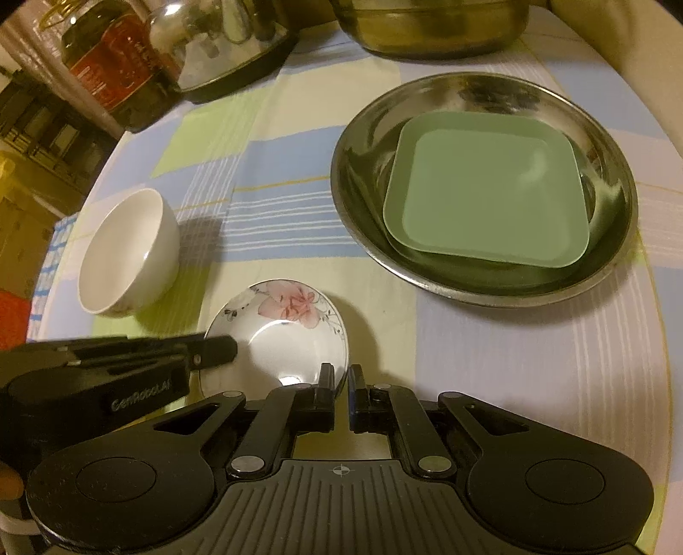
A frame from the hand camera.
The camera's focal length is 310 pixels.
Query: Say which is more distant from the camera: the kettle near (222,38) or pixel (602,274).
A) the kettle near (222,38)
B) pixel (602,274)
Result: A)
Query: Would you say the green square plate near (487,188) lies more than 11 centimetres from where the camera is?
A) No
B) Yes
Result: B)
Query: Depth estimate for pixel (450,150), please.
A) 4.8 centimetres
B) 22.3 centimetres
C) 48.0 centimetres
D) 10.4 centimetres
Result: B)
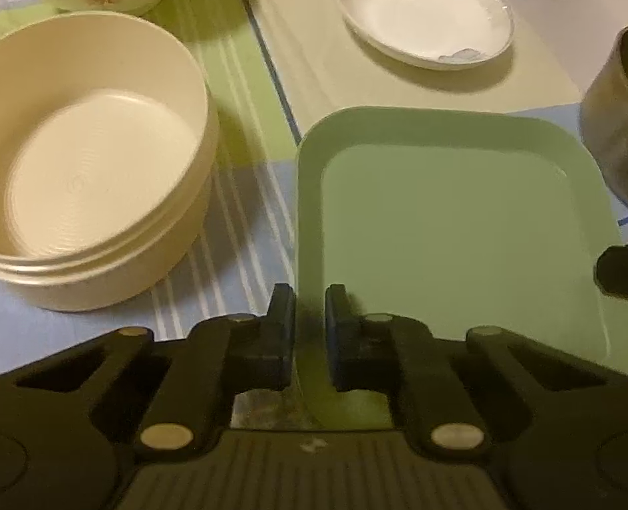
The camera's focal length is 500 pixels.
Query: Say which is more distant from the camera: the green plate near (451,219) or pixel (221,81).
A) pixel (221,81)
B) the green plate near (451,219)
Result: A)
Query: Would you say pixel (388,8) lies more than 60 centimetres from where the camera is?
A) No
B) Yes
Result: A)
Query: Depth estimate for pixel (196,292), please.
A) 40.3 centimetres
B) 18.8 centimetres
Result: B)
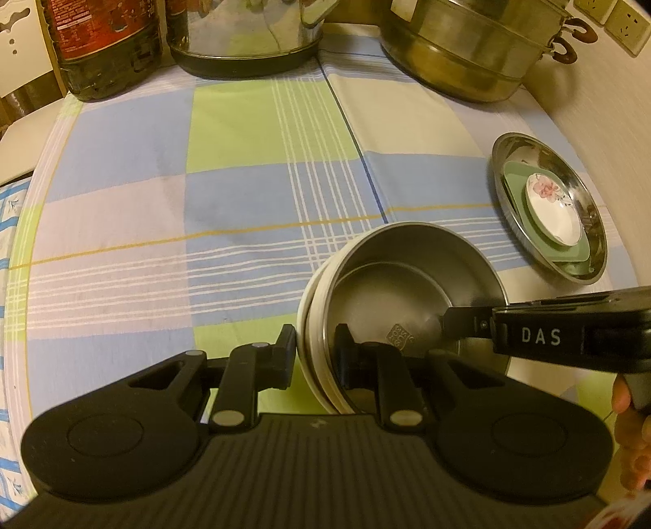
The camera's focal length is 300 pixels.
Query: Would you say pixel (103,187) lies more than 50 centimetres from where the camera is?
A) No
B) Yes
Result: A)
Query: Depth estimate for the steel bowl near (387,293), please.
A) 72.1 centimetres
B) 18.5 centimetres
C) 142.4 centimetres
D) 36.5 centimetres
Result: B)
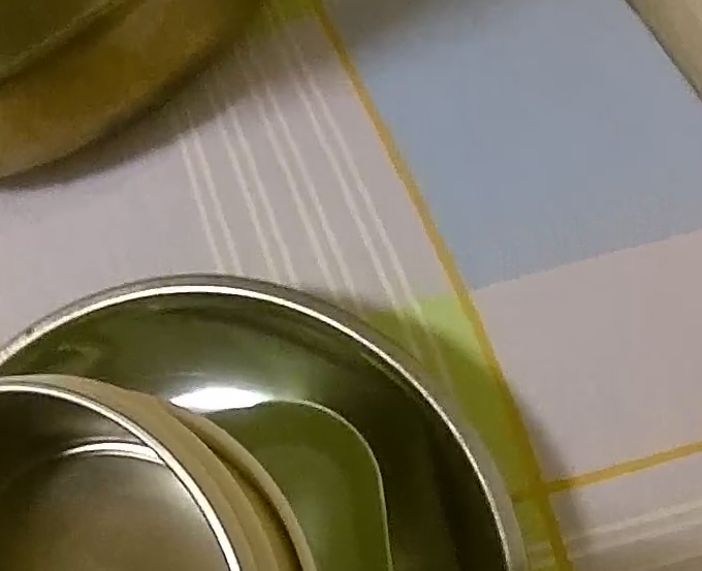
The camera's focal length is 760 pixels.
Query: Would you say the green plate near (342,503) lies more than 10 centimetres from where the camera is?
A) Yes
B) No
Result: A)
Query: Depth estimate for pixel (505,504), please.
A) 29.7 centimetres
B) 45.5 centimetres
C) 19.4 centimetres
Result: C)
